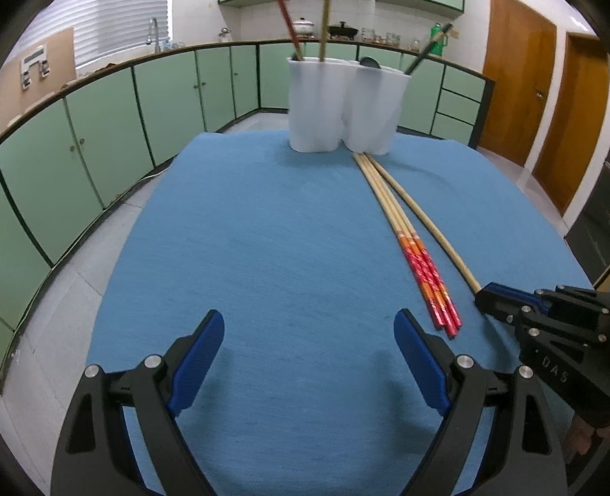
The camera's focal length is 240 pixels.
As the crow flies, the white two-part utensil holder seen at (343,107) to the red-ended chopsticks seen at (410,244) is 7 inches.
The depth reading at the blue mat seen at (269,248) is 7 inches.
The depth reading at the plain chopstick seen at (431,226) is 8 inches.
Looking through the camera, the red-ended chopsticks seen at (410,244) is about 7 inches away.
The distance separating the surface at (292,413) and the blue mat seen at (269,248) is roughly 5 inches.
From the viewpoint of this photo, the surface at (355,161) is 11 inches away.
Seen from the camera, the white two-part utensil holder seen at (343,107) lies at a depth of 10 inches.
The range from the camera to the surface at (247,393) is 4 inches.
